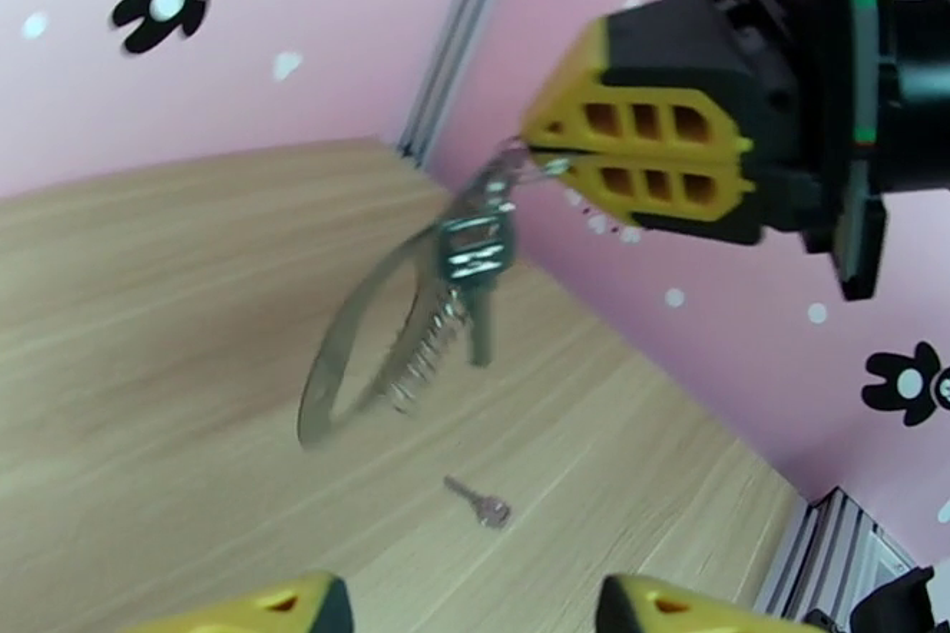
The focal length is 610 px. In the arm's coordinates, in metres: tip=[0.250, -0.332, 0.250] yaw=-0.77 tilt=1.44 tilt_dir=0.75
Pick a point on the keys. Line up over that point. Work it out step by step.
Keys: pixel (477, 267)
Spot straight below the gripper: below the picture
Error right in the picture: about -0.001 m
Error up in the picture: about 0.103 m
Picture right, in the arm's axes = (cos(yaw), sin(yaw)) = (cos(-0.77), sin(-0.77)) = (0.718, -0.696)
Picture up, in the arm's axes = (-sin(yaw), cos(yaw)) = (0.696, 0.718)
Move = error right * picture right + error up * picture up = -0.001 * (0.718, -0.696) + 0.103 * (0.696, 0.718) = (0.071, 0.075) m
Target = tip + move = (0.250, -0.332) + (0.071, 0.075) = (0.321, -0.257) m
Length of the move = sqrt(0.071^2 + 0.075^2) = 0.103 m
Lined up before the move (within 0.02 m)? 0.103 >= 0.02, so no
